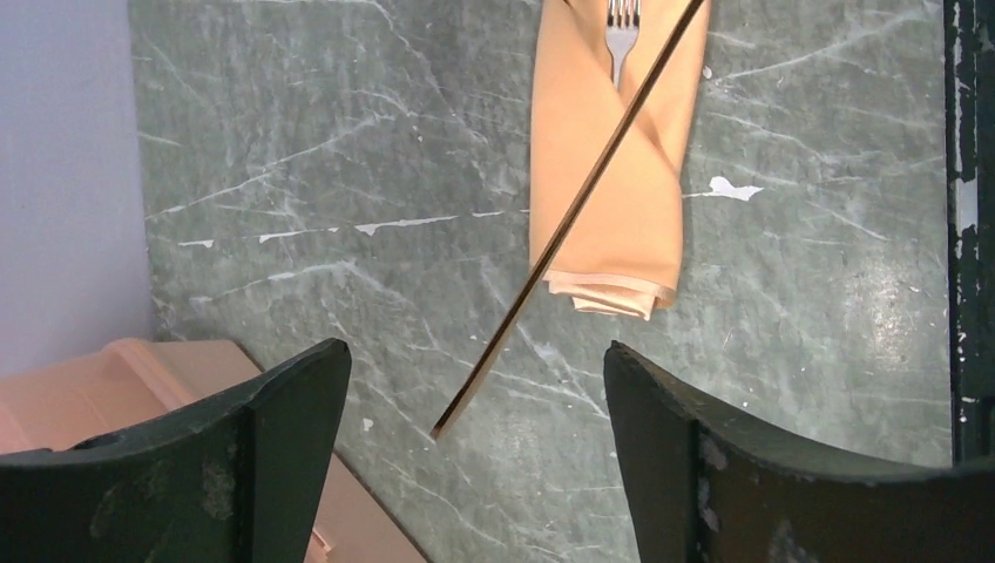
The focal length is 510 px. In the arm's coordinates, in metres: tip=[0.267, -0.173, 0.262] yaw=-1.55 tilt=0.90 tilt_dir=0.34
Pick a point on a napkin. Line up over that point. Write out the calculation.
Napkin: pixel (616, 263)
Going straight down, the gripper lands at: (603, 296)
Offset right in the picture ≈ 0.007 m
Offset up in the picture ≈ 0.024 m
Picture right, in the arm's axes = (cos(yaw), sin(yaw)) = (cos(-1.55), sin(-1.55)) = (0.021, -1.000)
Picture up, in the arm's axes = (-sin(yaw), cos(yaw)) = (1.000, 0.021)
Move = offset right × picture right + offset up × picture up = 0.007 × (0.021, -1.000) + 0.024 × (1.000, 0.021) = (0.024, -0.006) m
Goal = tip + move = (0.267, -0.173) + (0.024, -0.006) = (0.291, -0.179) m
Distance to move = √(0.024² + (-0.006)²) = 0.025 m
Lined up before moving (within 0.02 m)? 0.025 ≥ 0.02, so no
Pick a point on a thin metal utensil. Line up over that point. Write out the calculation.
Thin metal utensil: pixel (458, 405)
Going straight down, the gripper lands at: (603, 296)
Offset right in the picture ≈ -0.127 m
Offset up in the picture ≈ -0.099 m
Picture right, in the arm's axes = (cos(yaw), sin(yaw)) = (cos(-1.55), sin(-1.55)) = (0.021, -1.000)
Picture up, in the arm's axes = (-sin(yaw), cos(yaw)) = (1.000, 0.021)
Move = offset right × picture right + offset up × picture up = -0.127 × (0.021, -1.000) + (-0.099) × (1.000, 0.021) = (-0.102, 0.125) m
Goal = tip + move = (0.267, -0.173) + (-0.102, 0.125) = (0.165, -0.048) m
Distance to move = √((-0.102)² + 0.125²) = 0.161 m
Lined up before moving (within 0.02 m)? 0.161 ≥ 0.02, so no
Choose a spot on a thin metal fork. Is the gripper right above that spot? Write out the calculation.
Thin metal fork: pixel (623, 34)
Going straight down, the gripper lands at: (603, 296)
Offset right in the picture ≈ 0.009 m
Offset up in the picture ≈ 0.180 m
Picture right, in the arm's axes = (cos(yaw), sin(yaw)) = (cos(-1.55), sin(-1.55)) = (0.021, -1.000)
Picture up, in the arm's axes = (-sin(yaw), cos(yaw)) = (1.000, 0.021)
Move = offset right × picture right + offset up × picture up = 0.009 × (0.021, -1.000) + 0.180 × (1.000, 0.021) = (0.180, -0.005) m
Goal = tip + move = (0.267, -0.173) + (0.180, -0.005) = (0.447, -0.178) m
Distance to move = √(0.180² + (-0.005)²) = 0.180 m
Lined up (within 0.02 m)? 0.180 ≥ 0.02, so no
